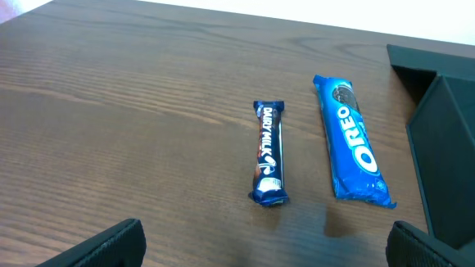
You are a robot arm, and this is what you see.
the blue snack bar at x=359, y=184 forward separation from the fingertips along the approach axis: 5 inches.
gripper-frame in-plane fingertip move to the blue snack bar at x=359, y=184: Right by 3 inches, then down by 3 inches.
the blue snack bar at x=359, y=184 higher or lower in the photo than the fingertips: Higher.
